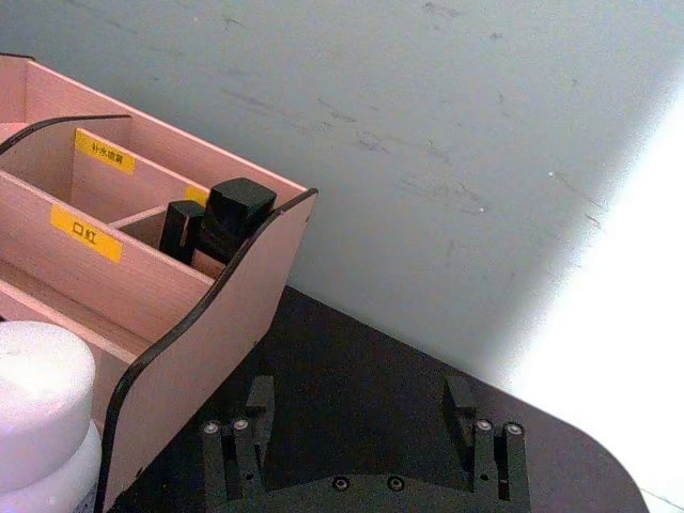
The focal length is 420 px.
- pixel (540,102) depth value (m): 0.339
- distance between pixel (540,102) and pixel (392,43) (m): 0.130
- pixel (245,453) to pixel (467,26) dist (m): 0.345
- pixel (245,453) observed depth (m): 0.127
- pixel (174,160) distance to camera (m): 0.336
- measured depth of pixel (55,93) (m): 0.349
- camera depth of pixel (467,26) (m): 0.333
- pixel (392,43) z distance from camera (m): 0.352
